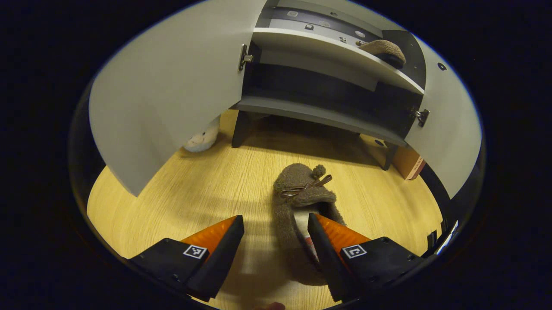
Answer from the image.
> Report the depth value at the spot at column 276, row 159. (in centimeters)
It's roughly 31.9 centimetres from the lens.
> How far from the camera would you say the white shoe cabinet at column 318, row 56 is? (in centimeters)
That's 37.8 centimetres.
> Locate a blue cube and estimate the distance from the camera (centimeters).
There isn't a blue cube in this view.
